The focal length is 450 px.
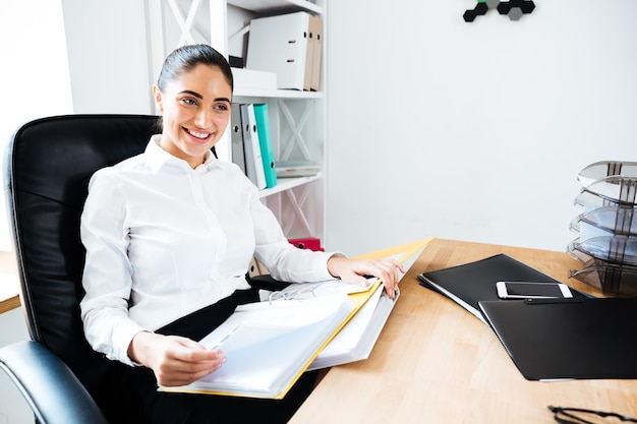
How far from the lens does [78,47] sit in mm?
1225

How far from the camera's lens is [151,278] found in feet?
2.85

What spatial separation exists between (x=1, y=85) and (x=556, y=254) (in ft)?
5.10

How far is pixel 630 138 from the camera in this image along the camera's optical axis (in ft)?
5.61

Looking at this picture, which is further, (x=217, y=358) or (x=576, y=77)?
(x=576, y=77)

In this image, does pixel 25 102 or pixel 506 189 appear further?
pixel 506 189

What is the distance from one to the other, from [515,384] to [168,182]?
73 centimetres

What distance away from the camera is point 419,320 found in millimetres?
781

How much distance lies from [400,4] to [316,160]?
2.58 ft

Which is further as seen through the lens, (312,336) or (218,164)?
(218,164)

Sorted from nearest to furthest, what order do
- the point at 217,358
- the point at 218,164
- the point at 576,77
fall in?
1. the point at 217,358
2. the point at 218,164
3. the point at 576,77

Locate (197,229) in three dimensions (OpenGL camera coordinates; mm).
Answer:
(-249, -36, -932)

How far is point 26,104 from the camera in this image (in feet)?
4.12

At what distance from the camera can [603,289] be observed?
897mm

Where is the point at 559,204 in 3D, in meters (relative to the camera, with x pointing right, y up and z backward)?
(0.98, 0.03, -1.85)

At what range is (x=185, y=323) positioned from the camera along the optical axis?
876 mm

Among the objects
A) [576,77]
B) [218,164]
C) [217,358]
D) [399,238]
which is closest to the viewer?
[217,358]

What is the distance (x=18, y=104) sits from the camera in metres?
1.26

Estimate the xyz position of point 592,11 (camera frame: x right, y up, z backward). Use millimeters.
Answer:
(1024, 748, -1687)

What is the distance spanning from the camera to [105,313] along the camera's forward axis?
0.76m

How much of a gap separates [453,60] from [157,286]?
1.57m

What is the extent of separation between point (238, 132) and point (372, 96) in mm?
750

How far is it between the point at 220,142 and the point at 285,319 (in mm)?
959
